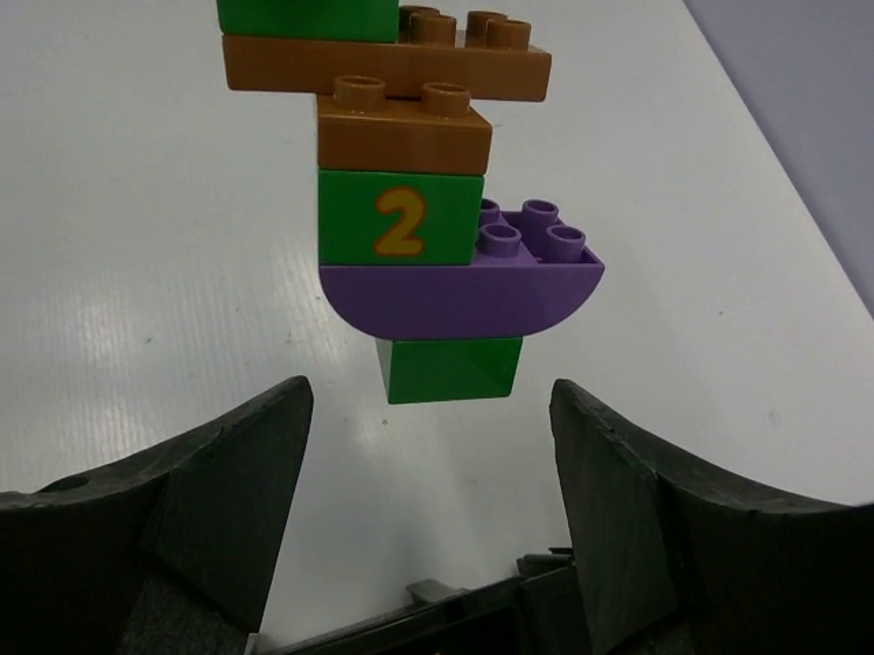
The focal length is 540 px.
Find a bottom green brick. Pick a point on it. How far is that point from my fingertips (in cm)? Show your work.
Where the fingertips would meet: at (428, 390), depth ≈ 14.9 cm
Bottom green brick: at (451, 369), depth ≈ 12.5 cm
Forward = object depth − fingertip depth = 12.5 − 14.9 = -2.4 cm
Right of the fingertips ≈ 0.6 cm
Down from the fingertips ≈ -0.8 cm
Distance = √(forward² + right² + down²) = √((-2.4)² + 0.6² + (-0.8)²) = 2.6 cm
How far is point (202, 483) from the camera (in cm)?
8.6
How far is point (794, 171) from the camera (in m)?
0.480
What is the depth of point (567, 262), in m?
0.118
